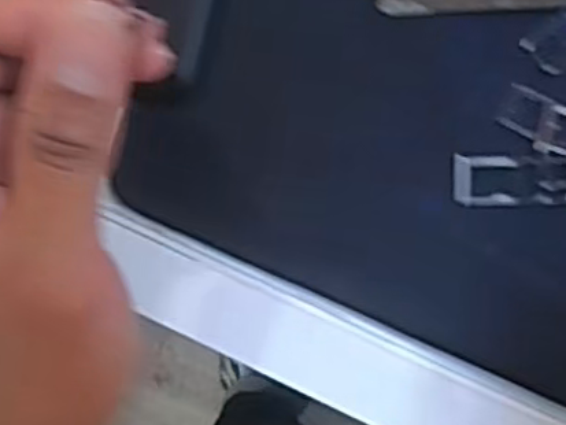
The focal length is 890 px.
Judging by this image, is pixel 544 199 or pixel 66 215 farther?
pixel 544 199

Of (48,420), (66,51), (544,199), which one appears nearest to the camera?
(66,51)

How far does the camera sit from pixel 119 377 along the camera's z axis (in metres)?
0.251

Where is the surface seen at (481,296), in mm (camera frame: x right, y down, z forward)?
(68, 29, 304)

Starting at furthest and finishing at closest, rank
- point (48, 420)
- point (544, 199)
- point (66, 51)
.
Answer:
point (544, 199)
point (48, 420)
point (66, 51)

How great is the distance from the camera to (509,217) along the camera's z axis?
301 mm

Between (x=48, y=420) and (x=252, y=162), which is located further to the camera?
(x=252, y=162)

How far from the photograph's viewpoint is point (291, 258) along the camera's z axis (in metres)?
0.309

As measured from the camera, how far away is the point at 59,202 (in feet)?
0.697

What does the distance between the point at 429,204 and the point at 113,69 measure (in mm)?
134

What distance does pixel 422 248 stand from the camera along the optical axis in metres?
0.306

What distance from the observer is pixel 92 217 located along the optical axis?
0.218m

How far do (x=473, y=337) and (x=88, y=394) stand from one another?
5.33 inches

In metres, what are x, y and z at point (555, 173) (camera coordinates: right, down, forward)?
(0.089, -0.013, 0.292)

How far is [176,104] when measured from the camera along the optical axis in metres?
0.309

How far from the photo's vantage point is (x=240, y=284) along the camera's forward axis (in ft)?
1.002

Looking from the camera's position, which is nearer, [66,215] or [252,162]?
[66,215]

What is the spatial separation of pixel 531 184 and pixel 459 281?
0.134 ft

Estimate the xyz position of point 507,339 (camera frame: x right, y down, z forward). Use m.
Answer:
(0.077, 0.043, 0.304)

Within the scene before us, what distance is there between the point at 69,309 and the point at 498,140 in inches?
6.11

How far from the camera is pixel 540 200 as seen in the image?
0.293 m

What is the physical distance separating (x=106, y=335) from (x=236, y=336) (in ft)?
0.259

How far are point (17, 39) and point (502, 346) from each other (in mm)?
187
